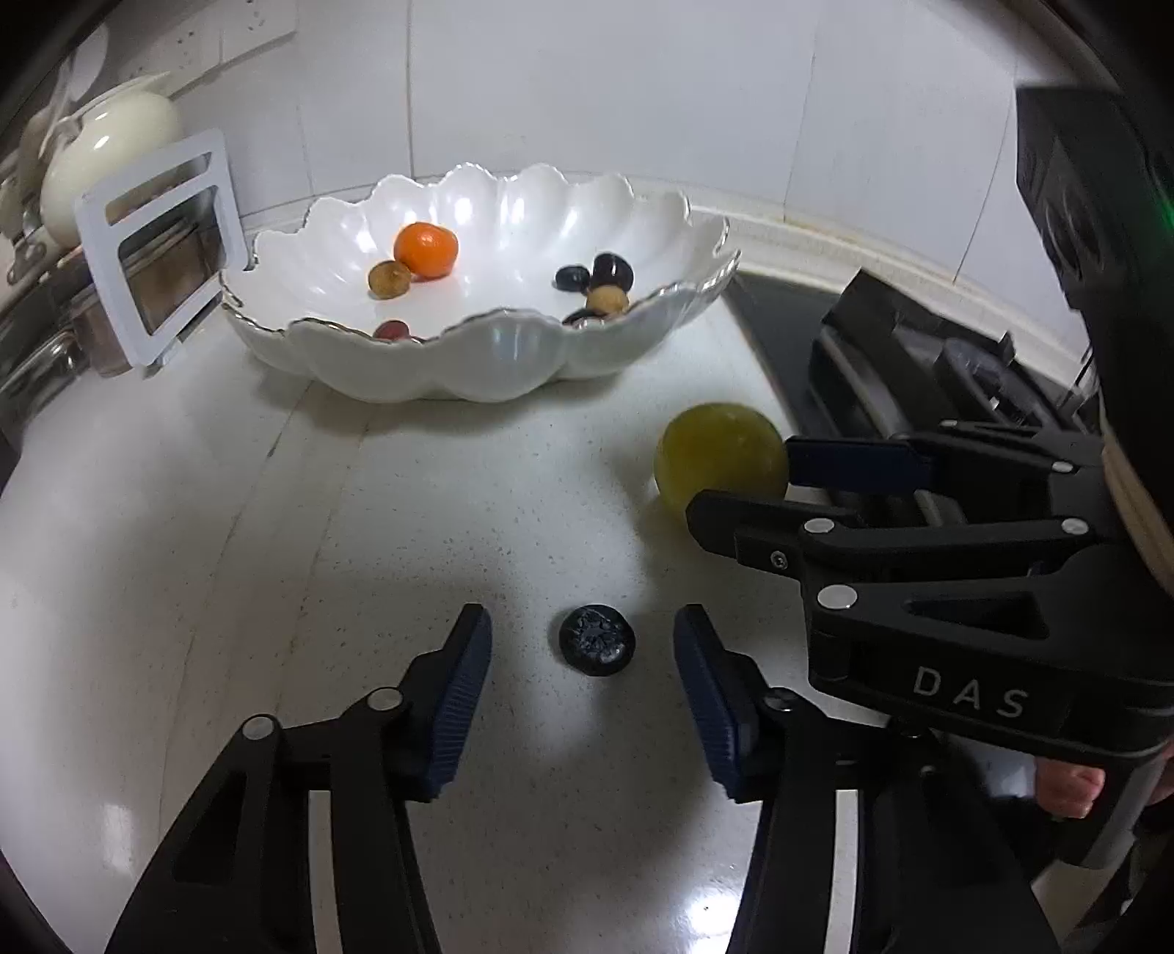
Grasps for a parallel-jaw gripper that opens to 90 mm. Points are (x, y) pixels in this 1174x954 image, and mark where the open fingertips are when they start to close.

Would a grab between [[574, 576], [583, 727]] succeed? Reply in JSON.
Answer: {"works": true}

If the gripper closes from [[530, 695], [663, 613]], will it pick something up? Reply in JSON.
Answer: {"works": true}

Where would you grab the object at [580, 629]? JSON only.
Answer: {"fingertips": [[525, 627], [664, 663]]}

